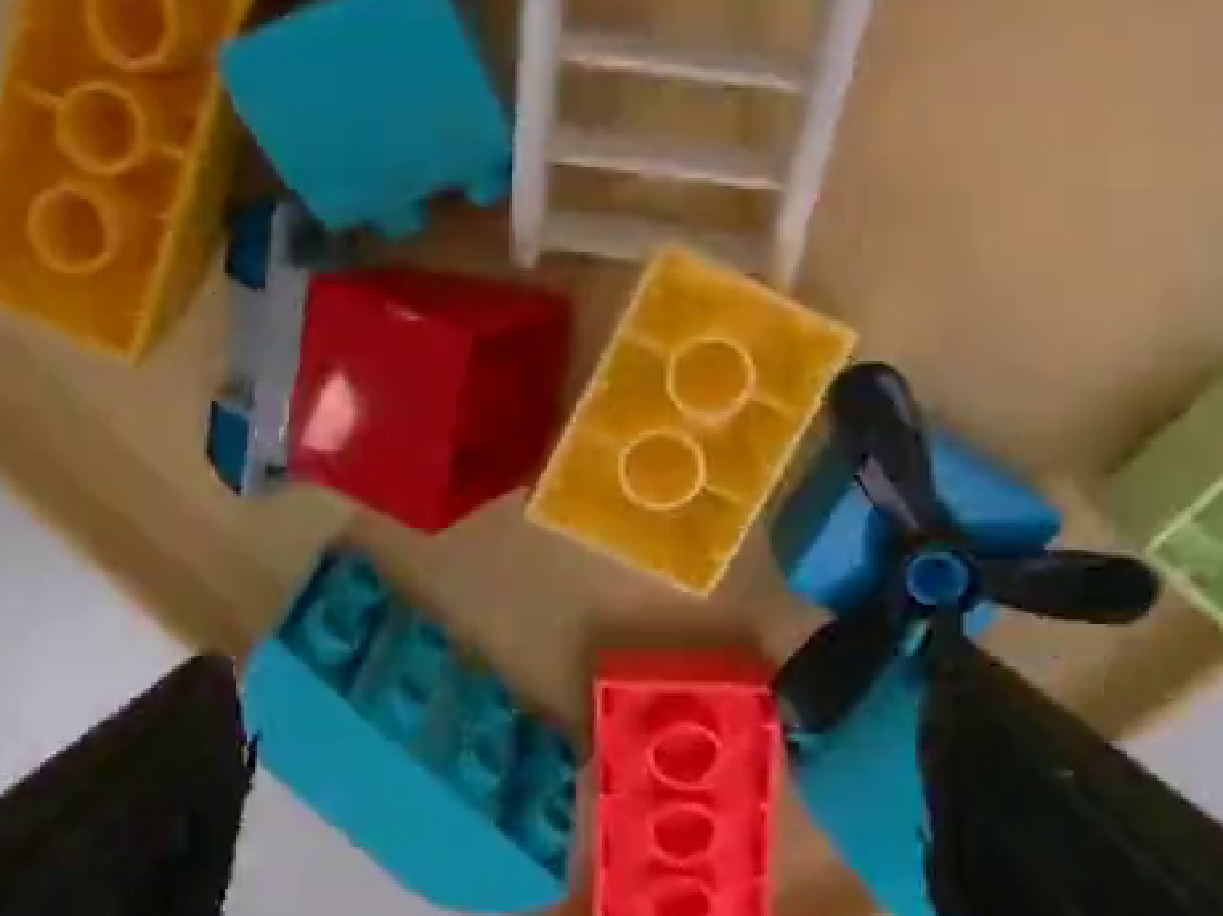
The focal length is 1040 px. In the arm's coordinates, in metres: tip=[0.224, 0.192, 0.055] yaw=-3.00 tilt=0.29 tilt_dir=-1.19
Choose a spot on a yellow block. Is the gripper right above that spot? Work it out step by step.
Yellow block: at (717, 367)
Where the gripper would land: (610, 479)
Error right in the picture ~ 0.016 m
Error up in the picture ~ 0.017 m
Picture right, in the arm's axes = (cos(yaw), sin(yaw)) = (cos(-3.00), sin(-3.00)) = (-0.990, -0.141)
Picture up, in the arm's axes = (-sin(yaw), cos(yaw)) = (0.141, -0.990)
Move = error right * picture right + error up * picture up = 0.016 * (-0.990, -0.141) + 0.017 * (0.141, -0.990) = (-0.013, -0.019) m
New position = tip + move = (0.224, 0.192) + (-0.013, -0.019) = (0.211, 0.173) m
Distance to move = sqrt((-0.013)**2 + (-0.019)**2) = 0.023 m
Lined up (within 0.02 m)? 0.023 >= 0.02, so no
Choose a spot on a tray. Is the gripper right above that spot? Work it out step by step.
Tray: at (1134, 49)
Where the gripper would land: (610, 479)
Error right in the picture ~ 0.081 m
Error up in the picture ~ 0.064 m
Picture right, in the arm's axes = (cos(yaw), sin(yaw)) = (cos(-3.00), sin(-3.00)) = (-0.990, -0.141)
Picture up, in the arm's axes = (-sin(yaw), cos(yaw)) = (0.141, -0.990)
Move = error right * picture right + error up * picture up = 0.081 * (-0.990, -0.141) + 0.064 * (0.141, -0.990) = (-0.071, -0.075) m
New position = tip + move = (0.224, 0.192) + (-0.071, -0.075) = (0.153, 0.117) m
Distance to move = sqrt((-0.071)**2 + (-0.075)**2) = 0.103 m
Lined up (within 0.02 m)? 0.103 >= 0.02, so no
